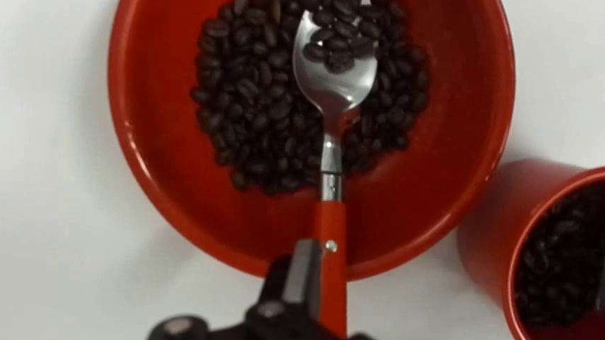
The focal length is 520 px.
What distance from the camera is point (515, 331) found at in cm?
18.9

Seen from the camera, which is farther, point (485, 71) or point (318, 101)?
point (318, 101)

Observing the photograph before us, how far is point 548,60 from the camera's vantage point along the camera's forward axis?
26.4 centimetres

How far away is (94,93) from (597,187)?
24.4 cm

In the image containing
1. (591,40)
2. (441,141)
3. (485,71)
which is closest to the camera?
(485,71)

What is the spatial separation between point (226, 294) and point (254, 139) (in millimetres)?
84

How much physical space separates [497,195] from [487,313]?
0.085 metres

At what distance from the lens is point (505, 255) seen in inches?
7.48

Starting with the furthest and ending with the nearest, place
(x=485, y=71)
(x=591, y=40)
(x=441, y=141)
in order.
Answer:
(x=591, y=40) → (x=441, y=141) → (x=485, y=71)

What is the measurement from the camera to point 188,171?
23.3 cm

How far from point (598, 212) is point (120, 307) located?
244mm

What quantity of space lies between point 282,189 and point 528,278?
0.128m

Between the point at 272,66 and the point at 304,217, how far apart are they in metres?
0.073

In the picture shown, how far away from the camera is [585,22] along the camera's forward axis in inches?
10.32

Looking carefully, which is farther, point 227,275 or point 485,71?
point 227,275

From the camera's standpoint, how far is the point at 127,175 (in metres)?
0.269

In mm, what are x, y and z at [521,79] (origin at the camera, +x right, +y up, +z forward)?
(116, 48, 265)

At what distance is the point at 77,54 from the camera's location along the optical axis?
0.864 feet

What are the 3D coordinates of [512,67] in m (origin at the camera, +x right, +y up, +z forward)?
(0.088, 0.043, 0.212)

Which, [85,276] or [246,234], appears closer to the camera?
[246,234]

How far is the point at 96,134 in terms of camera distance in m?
0.267

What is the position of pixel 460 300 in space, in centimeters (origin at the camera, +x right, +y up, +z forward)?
(8.8, -7.3, 27.6)

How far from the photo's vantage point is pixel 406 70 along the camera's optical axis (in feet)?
0.816
